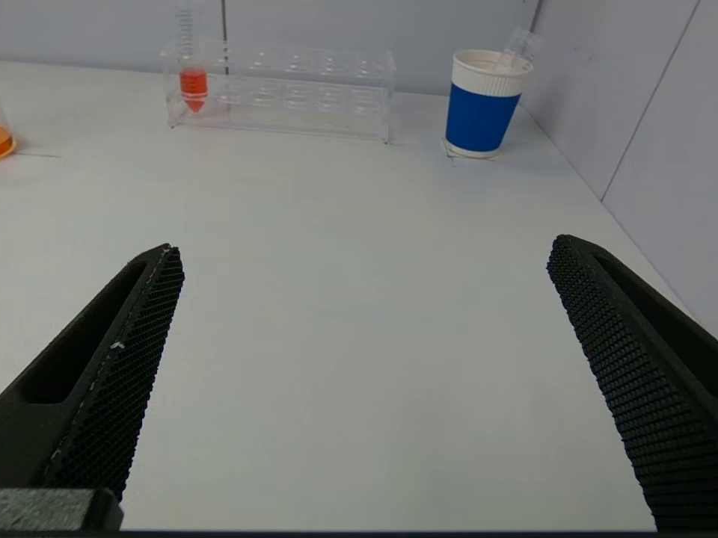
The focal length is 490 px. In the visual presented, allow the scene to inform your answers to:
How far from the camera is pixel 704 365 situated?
0.091 m

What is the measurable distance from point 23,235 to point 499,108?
42.9 cm

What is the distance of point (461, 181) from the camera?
0.477m

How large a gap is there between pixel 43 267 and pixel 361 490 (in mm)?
255

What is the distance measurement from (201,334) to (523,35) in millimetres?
575

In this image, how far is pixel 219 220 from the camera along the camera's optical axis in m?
0.379

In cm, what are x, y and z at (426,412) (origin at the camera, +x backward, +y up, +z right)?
(-26.0, -7.6, 3.5)

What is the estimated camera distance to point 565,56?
565 mm

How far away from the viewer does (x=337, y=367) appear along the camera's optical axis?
0.909 feet

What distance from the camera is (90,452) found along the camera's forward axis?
2.89 inches

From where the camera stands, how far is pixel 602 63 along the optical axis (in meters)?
0.488

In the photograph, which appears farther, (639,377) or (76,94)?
(76,94)

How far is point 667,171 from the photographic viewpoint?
0.388 metres

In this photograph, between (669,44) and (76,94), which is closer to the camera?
(669,44)

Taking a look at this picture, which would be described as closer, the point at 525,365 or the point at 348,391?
the point at 348,391

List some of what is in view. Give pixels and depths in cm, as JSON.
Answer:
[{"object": "red tube", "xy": [192, 81], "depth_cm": 49.5}]

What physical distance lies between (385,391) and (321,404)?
36mm

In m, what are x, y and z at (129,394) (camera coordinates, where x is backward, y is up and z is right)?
(-0.090, -0.024, -0.044)
